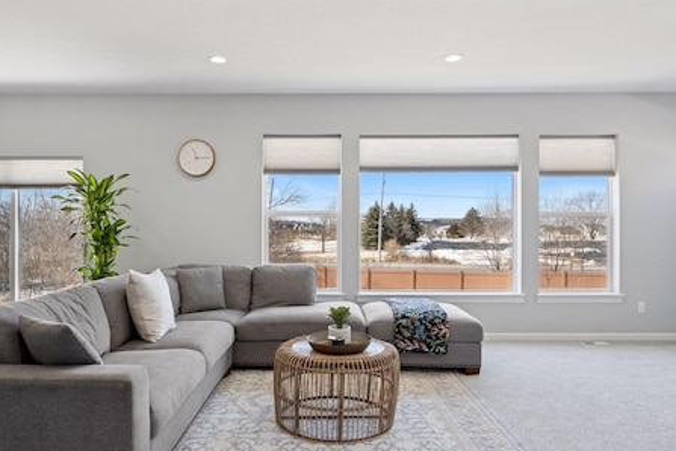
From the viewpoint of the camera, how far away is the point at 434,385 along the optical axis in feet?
11.9

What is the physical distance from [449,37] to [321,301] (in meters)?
2.63

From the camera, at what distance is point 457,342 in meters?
3.93

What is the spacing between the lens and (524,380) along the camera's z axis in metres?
3.78

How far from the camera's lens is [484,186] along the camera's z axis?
5290 millimetres

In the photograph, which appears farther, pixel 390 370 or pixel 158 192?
pixel 158 192

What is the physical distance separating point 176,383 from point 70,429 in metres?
0.60

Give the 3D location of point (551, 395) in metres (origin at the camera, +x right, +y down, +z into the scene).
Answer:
(1.46, 1.18, 3.45)

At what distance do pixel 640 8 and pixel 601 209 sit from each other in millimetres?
2628

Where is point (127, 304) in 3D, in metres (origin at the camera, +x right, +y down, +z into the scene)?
(-1.44, 0.54, 3.27)

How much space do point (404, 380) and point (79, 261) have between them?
363 centimetres

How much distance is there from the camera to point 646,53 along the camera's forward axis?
400 centimetres

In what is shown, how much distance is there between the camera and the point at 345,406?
3.10 meters

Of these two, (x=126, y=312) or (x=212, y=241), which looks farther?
(x=212, y=241)

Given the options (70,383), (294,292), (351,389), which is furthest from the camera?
(294,292)

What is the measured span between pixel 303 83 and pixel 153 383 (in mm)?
3208

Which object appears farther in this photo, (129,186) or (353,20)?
(129,186)

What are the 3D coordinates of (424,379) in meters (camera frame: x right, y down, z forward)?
(0.65, 1.18, 3.78)

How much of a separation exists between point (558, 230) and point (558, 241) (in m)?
0.11

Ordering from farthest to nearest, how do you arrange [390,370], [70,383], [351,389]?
[351,389] → [390,370] → [70,383]

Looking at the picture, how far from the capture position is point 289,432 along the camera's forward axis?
2733 millimetres

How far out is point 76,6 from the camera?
294 centimetres

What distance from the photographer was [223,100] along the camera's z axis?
503 cm
